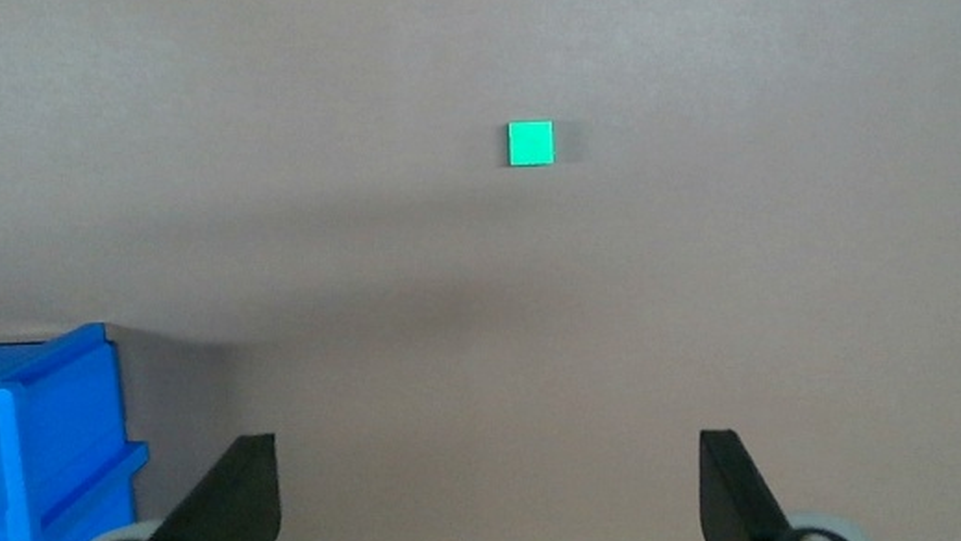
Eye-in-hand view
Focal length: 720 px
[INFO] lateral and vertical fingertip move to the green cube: Right by 9 mm, up by 50 mm.
